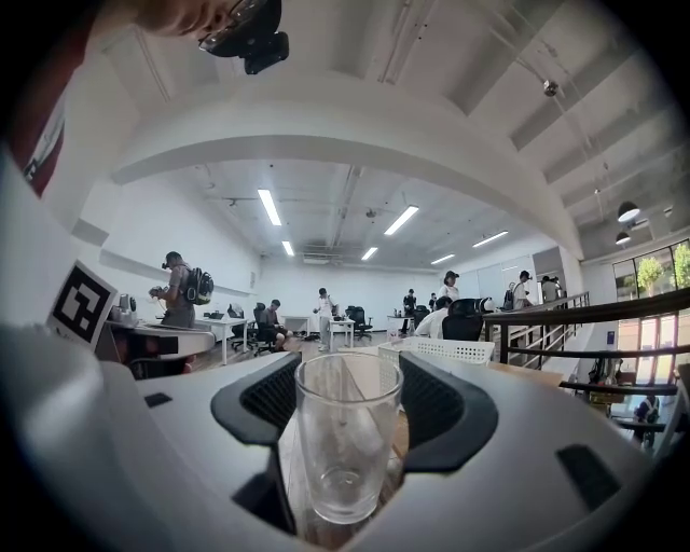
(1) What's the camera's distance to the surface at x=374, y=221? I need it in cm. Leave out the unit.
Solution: 472.9
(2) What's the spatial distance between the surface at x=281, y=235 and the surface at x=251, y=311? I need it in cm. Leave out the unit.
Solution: 290.7
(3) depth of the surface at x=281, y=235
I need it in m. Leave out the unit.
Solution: 5.034
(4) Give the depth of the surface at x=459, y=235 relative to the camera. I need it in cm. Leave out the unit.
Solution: 531.3
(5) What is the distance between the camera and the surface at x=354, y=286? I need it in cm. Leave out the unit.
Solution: 647.2
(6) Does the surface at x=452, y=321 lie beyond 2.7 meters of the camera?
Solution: no
